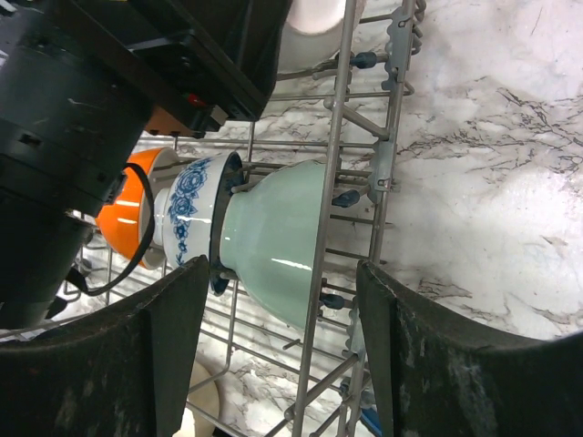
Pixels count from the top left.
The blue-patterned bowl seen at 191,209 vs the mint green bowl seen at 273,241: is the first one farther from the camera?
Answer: yes
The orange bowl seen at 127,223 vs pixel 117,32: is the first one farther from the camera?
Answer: yes
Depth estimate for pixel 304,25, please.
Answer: 21.0 centimeters
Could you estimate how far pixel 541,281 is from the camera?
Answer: 24.7 centimeters
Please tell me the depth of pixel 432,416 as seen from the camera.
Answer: 6.9 centimeters
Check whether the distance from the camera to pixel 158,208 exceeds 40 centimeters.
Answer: no
